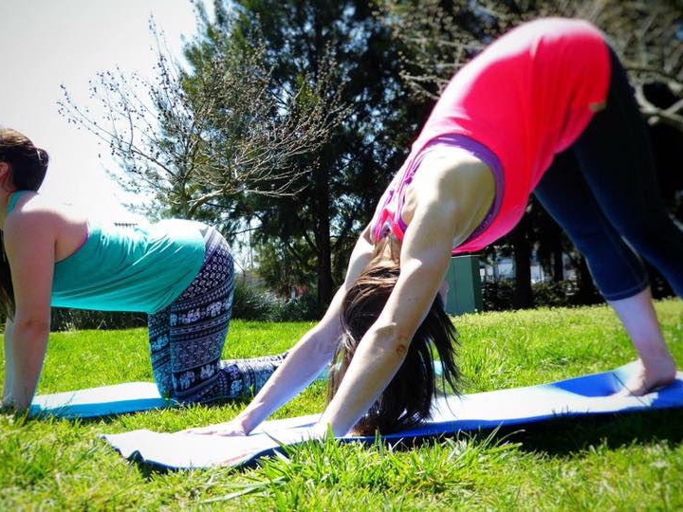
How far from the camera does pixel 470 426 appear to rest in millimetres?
1866

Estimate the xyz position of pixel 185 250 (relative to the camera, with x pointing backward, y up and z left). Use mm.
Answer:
(-3423, 33, 982)

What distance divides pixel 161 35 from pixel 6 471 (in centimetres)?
160

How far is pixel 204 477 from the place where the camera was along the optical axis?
159 cm

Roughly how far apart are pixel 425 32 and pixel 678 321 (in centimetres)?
88

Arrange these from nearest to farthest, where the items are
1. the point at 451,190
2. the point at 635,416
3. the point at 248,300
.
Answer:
the point at 635,416 < the point at 451,190 < the point at 248,300

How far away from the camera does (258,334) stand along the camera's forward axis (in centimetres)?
749

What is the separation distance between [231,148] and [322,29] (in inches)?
91.7

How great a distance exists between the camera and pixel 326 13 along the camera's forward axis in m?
5.53

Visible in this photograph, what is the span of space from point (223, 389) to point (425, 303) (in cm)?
221

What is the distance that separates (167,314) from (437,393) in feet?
6.56

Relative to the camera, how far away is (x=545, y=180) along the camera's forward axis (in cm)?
130

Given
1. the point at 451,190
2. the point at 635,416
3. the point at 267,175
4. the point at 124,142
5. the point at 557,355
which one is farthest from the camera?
the point at 267,175

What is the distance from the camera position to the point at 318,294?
13.6 metres

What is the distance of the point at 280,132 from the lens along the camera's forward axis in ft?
26.9

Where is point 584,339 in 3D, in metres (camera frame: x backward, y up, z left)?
(-1.37, -0.21, -0.61)

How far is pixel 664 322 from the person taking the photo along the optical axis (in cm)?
103

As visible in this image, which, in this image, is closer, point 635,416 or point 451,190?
point 635,416

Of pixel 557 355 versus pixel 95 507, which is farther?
pixel 557 355

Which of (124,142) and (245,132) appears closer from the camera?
(124,142)

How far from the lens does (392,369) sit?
1596 mm

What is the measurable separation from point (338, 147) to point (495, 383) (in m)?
7.59

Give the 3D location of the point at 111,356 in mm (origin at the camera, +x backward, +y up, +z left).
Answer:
(-5538, -1020, 2345)
